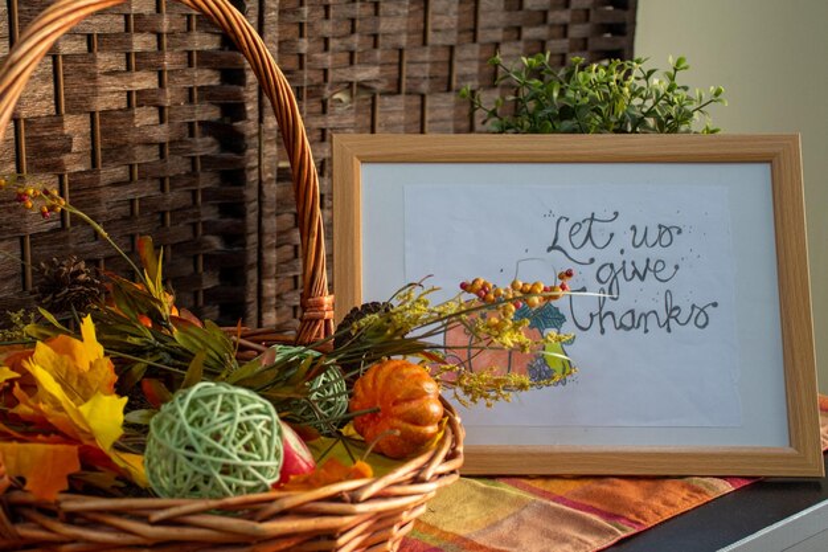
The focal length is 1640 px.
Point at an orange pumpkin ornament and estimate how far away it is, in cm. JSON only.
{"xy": [397, 407], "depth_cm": 100.1}
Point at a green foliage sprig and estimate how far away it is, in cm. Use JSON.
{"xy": [593, 98], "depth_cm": 128.5}
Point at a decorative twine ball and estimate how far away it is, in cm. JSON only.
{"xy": [213, 444], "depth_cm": 88.0}
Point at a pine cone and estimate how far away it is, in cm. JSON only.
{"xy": [353, 339], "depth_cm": 104.3}
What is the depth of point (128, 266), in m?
1.24
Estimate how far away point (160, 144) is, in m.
1.25
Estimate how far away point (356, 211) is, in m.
1.15
